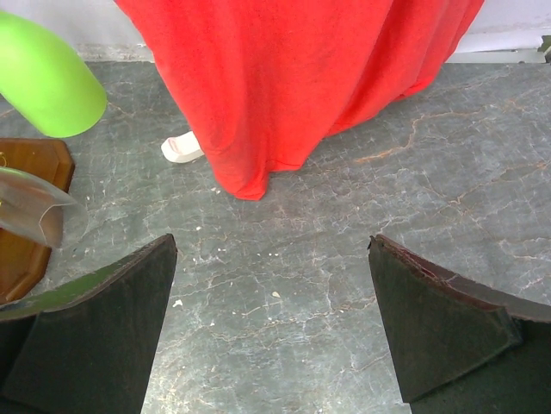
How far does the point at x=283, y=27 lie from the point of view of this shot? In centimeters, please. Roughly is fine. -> 25
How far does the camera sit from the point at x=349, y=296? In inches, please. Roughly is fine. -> 15
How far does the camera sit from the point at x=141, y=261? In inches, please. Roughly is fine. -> 4
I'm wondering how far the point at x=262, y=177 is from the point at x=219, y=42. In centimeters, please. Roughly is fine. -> 18
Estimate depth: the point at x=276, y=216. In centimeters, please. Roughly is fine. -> 41
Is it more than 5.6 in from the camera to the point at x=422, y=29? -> yes
